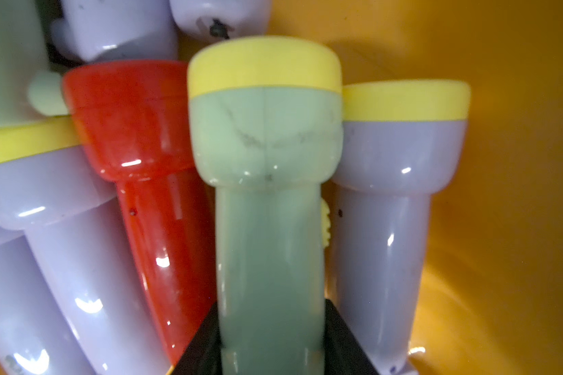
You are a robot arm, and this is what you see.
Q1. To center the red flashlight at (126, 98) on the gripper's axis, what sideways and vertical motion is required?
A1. 0.041 m left; 0.077 m up

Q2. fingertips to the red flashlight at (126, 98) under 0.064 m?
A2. No

